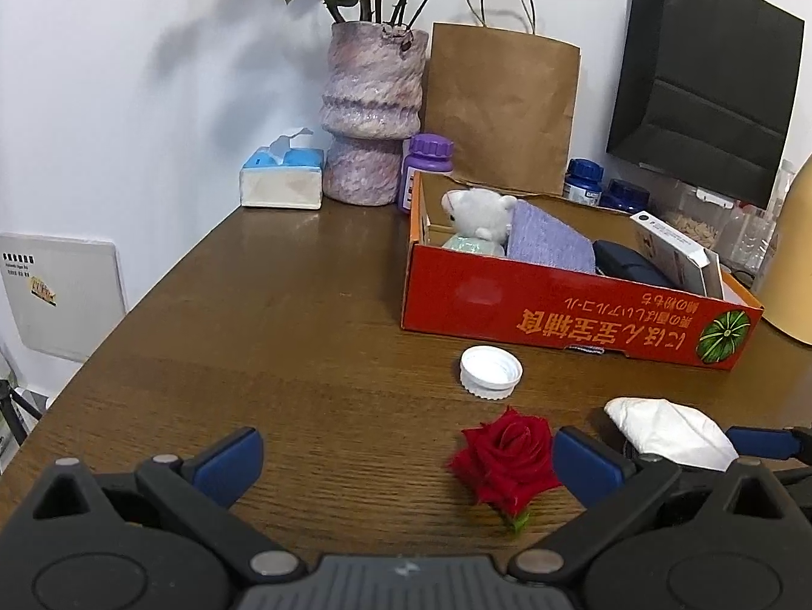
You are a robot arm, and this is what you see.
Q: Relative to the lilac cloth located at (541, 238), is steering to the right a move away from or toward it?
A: Toward.
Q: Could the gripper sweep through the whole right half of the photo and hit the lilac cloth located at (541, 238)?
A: Yes.
